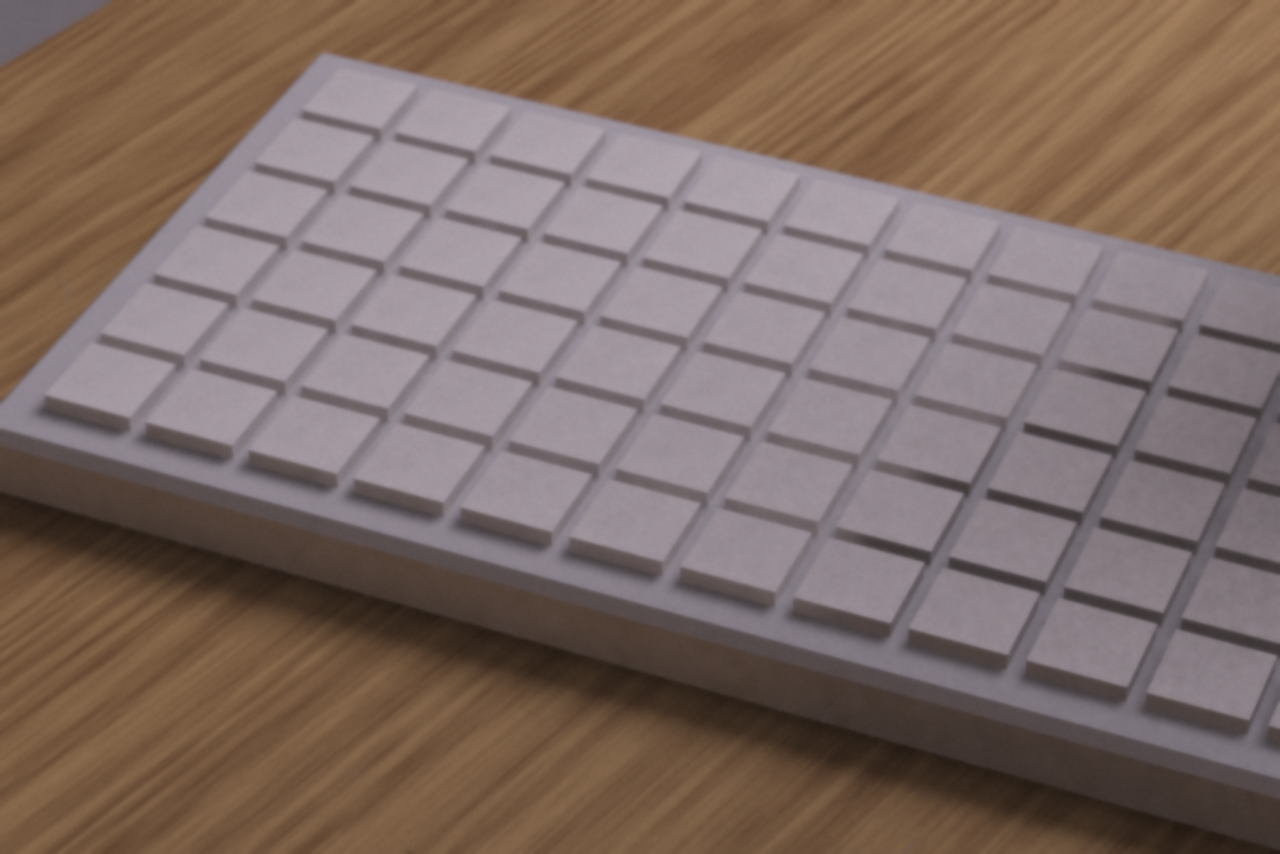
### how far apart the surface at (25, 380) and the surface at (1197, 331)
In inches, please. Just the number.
7.9

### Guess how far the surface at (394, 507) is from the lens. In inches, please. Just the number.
24.3

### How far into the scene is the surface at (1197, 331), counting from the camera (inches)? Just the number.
25.9

